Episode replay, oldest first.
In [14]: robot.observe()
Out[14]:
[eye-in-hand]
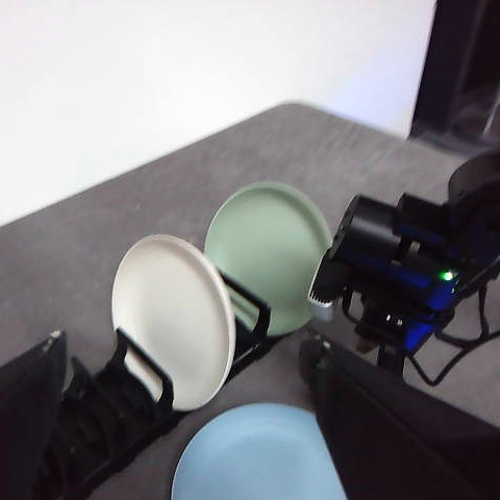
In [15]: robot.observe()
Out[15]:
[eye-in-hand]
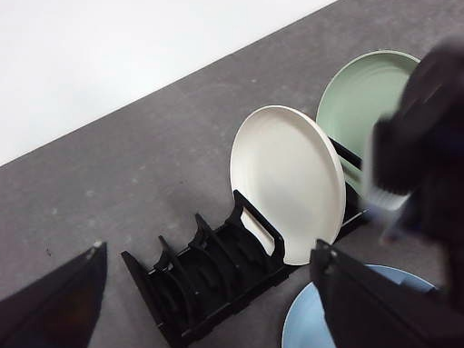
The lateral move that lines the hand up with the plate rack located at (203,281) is 9 millimetres to the left.
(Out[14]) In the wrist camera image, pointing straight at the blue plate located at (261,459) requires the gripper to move down.
